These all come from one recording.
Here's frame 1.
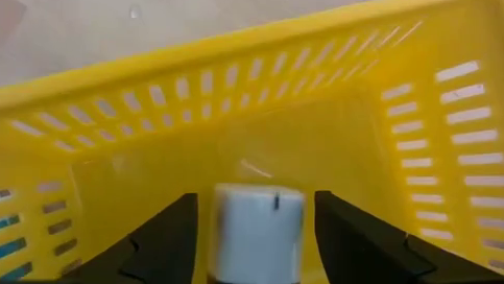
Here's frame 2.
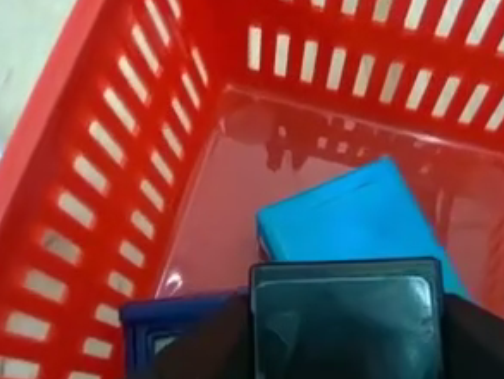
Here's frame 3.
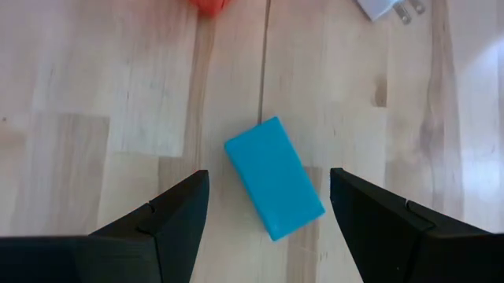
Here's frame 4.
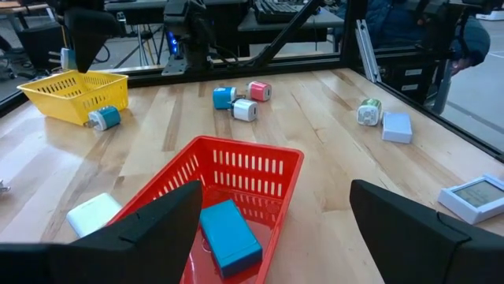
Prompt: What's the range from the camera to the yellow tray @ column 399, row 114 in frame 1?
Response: 0.137 metres.

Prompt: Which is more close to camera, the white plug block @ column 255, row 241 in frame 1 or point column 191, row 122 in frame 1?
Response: The white plug block @ column 255, row 241 in frame 1.

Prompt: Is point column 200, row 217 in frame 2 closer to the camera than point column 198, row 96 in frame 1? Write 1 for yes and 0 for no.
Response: 0

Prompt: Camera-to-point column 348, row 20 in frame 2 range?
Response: 0.121 metres.

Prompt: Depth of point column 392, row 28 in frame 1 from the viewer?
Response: 0.097 metres.

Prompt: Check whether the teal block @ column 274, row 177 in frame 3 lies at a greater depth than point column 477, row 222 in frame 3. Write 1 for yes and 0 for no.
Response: 0

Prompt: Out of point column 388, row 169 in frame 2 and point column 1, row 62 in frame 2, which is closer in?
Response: Point column 388, row 169 in frame 2.

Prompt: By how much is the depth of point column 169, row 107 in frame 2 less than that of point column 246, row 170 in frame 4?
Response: 0.133 metres.

